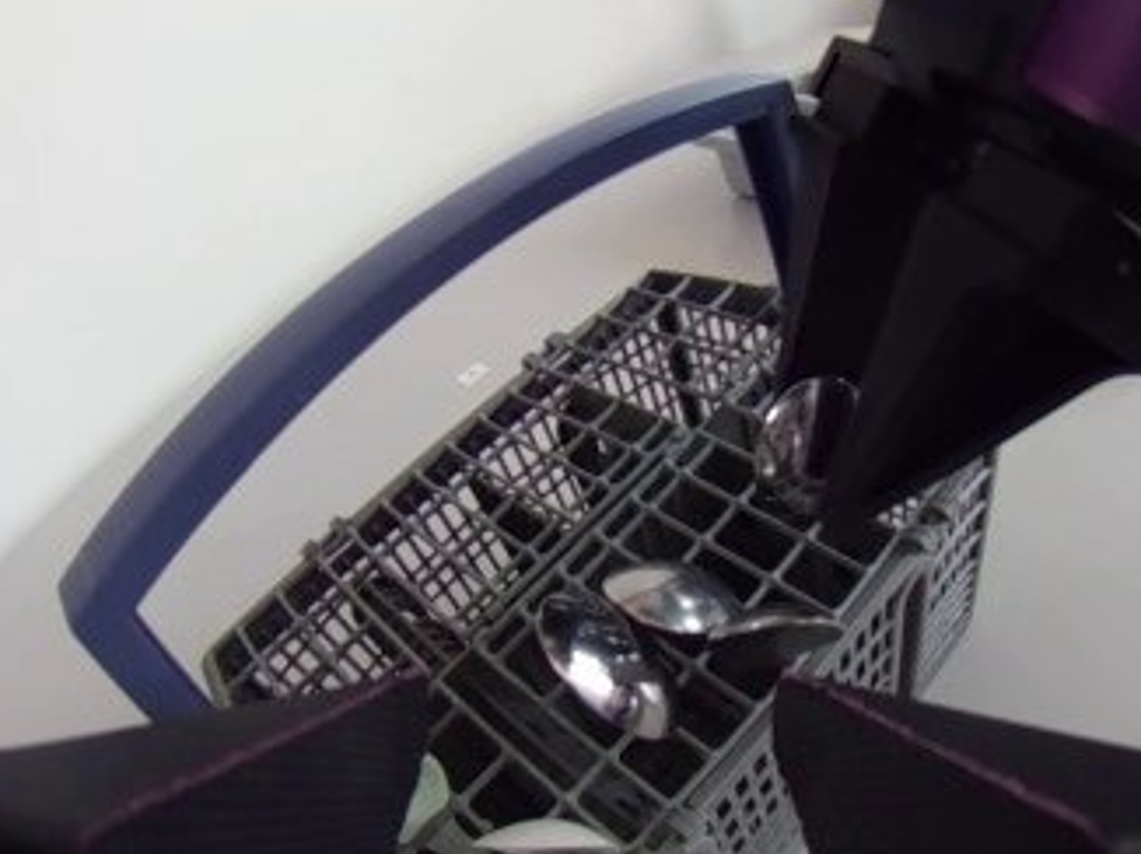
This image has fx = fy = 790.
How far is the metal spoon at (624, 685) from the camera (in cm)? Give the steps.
Actual size ≈ 3.7 cm
Endpoints: (548, 598), (666, 733)
Size in the image = √((666 - 548)² + (733 - 598)²) = 179 px
Distance = focal length · actual size / size in the image = 790 · 3.7 / 179 = 16.3 cm
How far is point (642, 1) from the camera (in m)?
0.795
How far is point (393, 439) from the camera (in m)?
0.475
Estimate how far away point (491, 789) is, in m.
0.171
